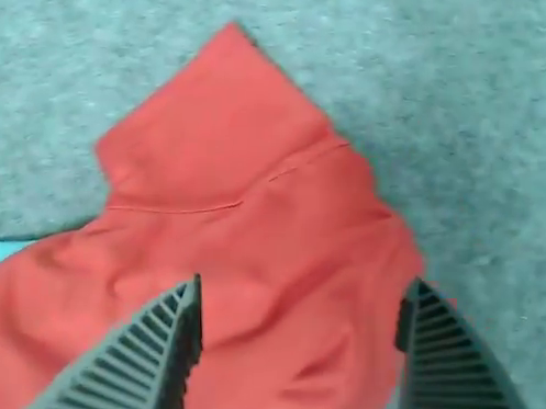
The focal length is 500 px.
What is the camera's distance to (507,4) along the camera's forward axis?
22.8 centimetres

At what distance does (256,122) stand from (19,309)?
0.14 m

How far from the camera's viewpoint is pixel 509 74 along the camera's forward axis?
0.756ft

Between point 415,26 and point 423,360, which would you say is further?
point 415,26

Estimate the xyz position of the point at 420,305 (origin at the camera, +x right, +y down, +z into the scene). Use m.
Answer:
(0.032, 0.022, 0.114)

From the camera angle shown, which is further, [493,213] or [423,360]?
[493,213]

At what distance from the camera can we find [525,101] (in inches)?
9.12

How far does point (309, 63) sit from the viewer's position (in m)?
0.23

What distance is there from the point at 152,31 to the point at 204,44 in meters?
0.03

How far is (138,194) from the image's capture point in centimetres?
23.2

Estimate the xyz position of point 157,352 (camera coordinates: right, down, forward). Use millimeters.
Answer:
(-23, 29, 97)

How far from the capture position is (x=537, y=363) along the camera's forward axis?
0.23 metres

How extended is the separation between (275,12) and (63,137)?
0.399 ft

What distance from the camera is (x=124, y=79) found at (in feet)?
0.80

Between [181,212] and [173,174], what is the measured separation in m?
0.02

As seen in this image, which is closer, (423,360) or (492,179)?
(423,360)

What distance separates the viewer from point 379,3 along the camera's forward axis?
228 millimetres

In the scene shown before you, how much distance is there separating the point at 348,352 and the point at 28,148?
0.19 metres

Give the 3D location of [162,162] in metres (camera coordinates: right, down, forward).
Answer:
(-0.052, -0.019, 0.230)

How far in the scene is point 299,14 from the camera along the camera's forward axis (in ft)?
0.75
